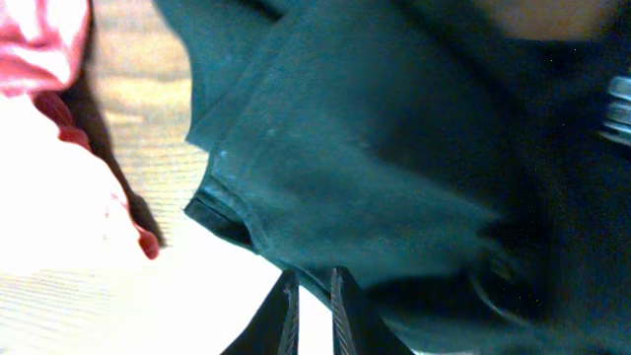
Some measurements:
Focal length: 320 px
Is the gripper pointing at the black garment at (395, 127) tightly enough, meaning within 0.93 inches? Answer in JSON. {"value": false}
